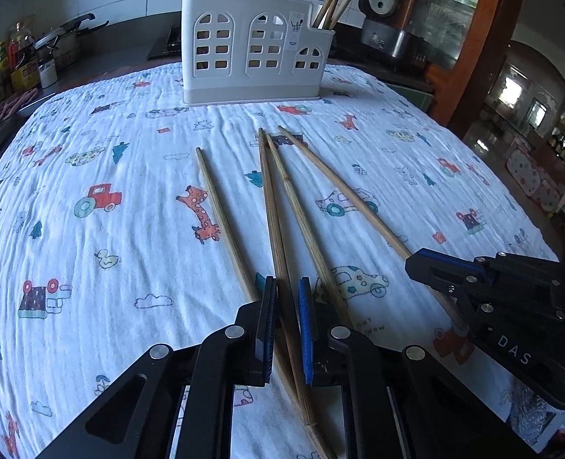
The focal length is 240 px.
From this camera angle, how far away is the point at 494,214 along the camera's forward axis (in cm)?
21.8

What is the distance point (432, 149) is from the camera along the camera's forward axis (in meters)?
0.28

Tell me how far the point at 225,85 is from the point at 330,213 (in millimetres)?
206

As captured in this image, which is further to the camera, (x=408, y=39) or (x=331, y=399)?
(x=408, y=39)

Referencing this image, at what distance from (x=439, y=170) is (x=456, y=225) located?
0.310ft

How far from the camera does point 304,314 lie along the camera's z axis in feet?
0.30

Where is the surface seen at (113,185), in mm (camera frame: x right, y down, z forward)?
(-137, -34, 162)

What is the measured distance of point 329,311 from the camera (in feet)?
0.31

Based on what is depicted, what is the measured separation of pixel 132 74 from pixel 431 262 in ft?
1.79

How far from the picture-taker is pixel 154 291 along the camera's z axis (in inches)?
4.72

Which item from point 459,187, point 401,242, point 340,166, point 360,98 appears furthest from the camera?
point 360,98

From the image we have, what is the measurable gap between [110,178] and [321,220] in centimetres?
17.6

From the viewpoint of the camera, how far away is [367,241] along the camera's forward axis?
6.39 inches

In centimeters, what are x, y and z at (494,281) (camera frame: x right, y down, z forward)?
(13.2, 3.4, 10.7)

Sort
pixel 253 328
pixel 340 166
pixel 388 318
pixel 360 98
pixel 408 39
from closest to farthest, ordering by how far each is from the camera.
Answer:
pixel 253 328, pixel 388 318, pixel 340 166, pixel 360 98, pixel 408 39

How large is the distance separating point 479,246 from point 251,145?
0.783 feet

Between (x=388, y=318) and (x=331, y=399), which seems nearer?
(x=331, y=399)

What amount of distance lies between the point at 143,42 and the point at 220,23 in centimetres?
86.1

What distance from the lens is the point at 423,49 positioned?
0.71 m

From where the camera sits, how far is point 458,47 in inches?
25.64

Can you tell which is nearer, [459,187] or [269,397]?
[269,397]

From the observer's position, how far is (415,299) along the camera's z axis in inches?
5.40

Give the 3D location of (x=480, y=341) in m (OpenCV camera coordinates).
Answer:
(0.093, 0.054, 0.078)
